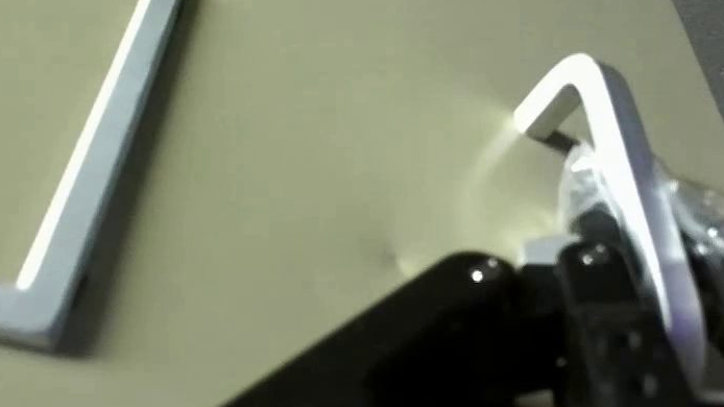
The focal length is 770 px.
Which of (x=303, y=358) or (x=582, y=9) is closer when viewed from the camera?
(x=303, y=358)

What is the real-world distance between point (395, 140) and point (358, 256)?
0.111 feet

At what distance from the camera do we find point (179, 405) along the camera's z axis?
4.72 inches

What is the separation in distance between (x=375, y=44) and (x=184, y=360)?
0.310 ft

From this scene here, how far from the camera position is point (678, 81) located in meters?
0.244

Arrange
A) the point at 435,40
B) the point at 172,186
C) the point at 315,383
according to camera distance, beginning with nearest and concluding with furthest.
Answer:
the point at 315,383 → the point at 172,186 → the point at 435,40

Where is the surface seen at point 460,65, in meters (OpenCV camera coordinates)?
(0.026, -0.036, 0.197)

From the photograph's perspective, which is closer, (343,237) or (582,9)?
(343,237)

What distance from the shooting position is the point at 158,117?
15.0 centimetres

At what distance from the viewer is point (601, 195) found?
0.486 feet

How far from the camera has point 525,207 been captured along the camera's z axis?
0.176 m

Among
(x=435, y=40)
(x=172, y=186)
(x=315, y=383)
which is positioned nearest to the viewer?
(x=315, y=383)

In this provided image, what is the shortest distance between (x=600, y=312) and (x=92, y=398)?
0.235 ft

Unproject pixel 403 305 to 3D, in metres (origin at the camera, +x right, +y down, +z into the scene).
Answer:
(0.006, 0.015, 0.113)

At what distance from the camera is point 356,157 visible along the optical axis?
16.4 centimetres

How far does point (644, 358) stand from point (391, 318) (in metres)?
0.035

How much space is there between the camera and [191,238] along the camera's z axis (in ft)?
0.452

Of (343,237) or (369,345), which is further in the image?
(343,237)

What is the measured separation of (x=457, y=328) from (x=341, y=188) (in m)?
0.057

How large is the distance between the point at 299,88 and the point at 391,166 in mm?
26

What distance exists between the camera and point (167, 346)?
0.124 m

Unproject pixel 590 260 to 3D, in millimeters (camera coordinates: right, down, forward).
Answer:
(37, 9, 122)

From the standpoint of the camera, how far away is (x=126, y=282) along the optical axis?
5.05 inches
